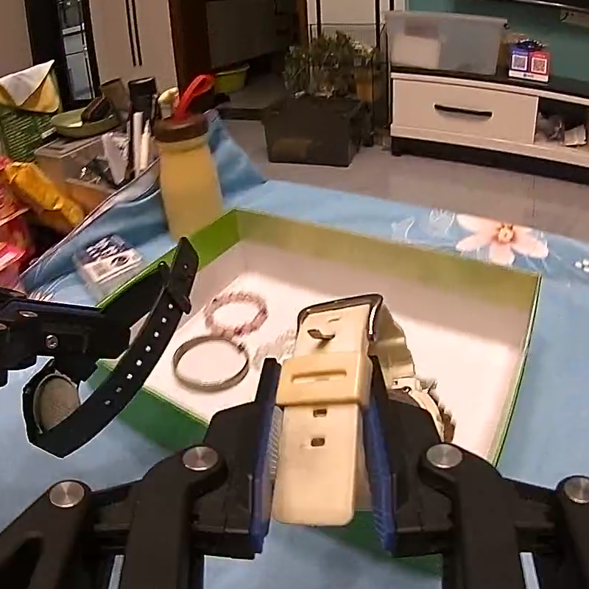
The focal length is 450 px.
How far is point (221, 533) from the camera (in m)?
0.06
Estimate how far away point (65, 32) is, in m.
3.10
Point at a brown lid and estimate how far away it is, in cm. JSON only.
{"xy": [168, 130], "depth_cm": 44.7}
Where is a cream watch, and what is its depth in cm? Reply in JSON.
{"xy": [320, 486], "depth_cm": 9.1}
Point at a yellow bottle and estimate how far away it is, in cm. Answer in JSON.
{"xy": [189, 183], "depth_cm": 48.0}
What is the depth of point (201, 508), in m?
0.07
